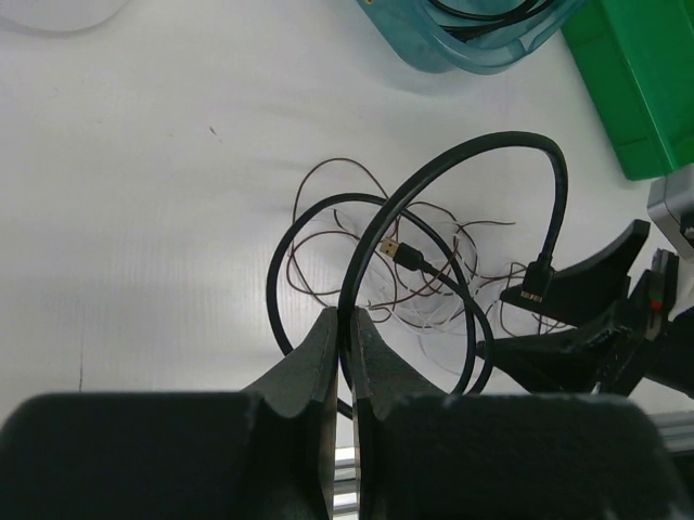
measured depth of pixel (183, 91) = 0.34 m
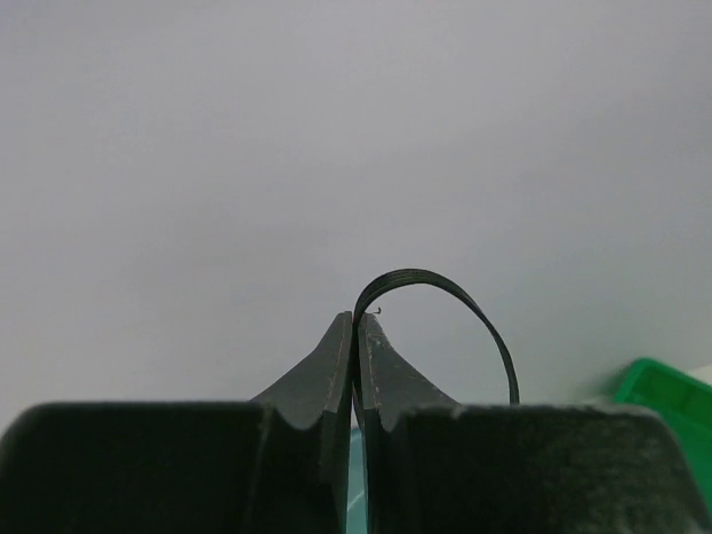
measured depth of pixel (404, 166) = 0.32 m
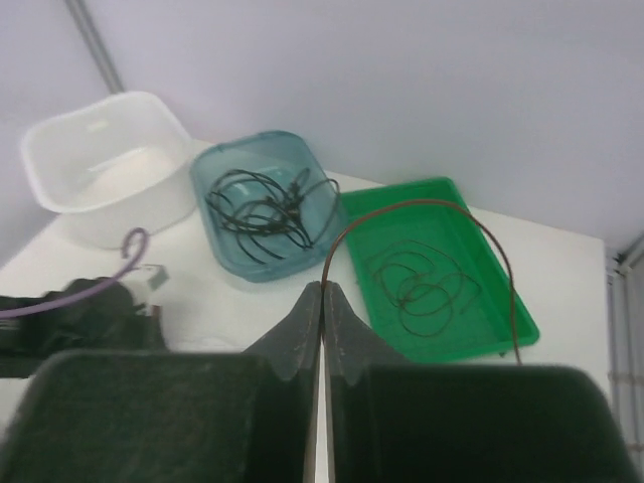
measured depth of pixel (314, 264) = 0.69 m
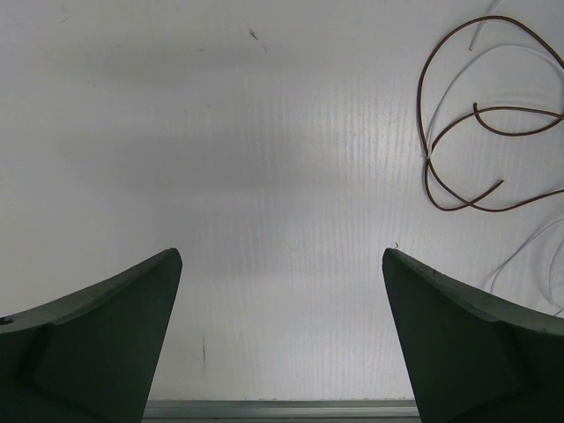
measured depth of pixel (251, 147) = 0.23 m
